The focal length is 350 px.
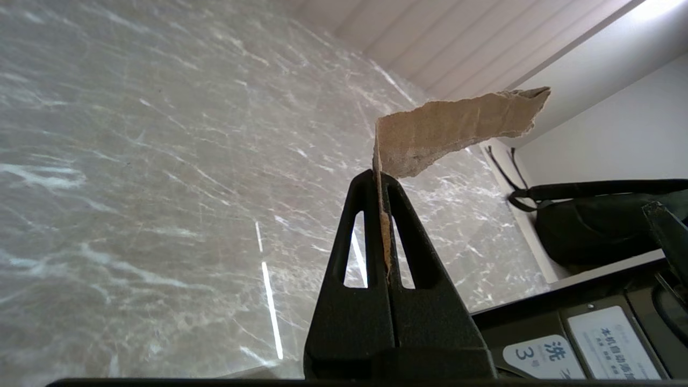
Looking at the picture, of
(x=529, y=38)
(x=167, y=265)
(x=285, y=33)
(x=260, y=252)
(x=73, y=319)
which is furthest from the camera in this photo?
(x=529, y=38)

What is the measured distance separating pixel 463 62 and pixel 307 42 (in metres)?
0.41

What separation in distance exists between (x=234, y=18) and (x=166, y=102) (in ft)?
0.79

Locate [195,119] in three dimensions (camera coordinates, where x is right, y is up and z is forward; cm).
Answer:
(-15.4, 8.2, 37.0)

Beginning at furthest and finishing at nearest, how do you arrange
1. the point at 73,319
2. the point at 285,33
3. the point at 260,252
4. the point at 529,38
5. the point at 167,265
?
the point at 529,38
the point at 285,33
the point at 260,252
the point at 167,265
the point at 73,319

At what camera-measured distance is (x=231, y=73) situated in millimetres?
454

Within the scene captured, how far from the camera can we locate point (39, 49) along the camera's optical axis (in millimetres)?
290

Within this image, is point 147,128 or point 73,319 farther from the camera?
point 147,128

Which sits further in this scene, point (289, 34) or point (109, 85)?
point (289, 34)

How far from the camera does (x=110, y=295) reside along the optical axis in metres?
0.23

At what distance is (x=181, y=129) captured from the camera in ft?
1.15

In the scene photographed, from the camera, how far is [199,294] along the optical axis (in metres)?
0.28

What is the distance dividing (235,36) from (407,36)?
365 millimetres

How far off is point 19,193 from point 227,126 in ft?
0.67

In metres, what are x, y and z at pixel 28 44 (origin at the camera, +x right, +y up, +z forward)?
(-0.253, 0.124, 0.286)

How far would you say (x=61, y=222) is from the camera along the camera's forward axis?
235 millimetres

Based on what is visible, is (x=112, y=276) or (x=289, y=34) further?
(x=289, y=34)

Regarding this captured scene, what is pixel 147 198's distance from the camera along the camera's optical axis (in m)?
0.29

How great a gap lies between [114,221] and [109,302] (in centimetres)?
6.1

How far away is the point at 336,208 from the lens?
0.45m

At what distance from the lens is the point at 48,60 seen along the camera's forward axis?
290mm

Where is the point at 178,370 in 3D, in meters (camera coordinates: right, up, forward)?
(-0.111, -0.117, 0.237)

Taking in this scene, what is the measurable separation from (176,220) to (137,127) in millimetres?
96
